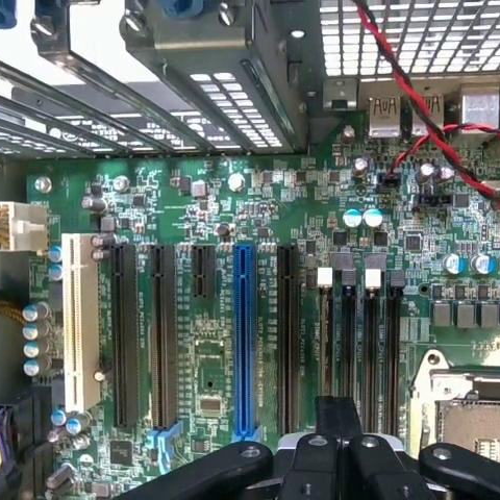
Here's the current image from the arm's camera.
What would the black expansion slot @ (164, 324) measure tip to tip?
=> 9.0 centimeters.
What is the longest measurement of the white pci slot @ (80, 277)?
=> 8.4 centimeters.
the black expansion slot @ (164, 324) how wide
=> 1.3 centimeters.
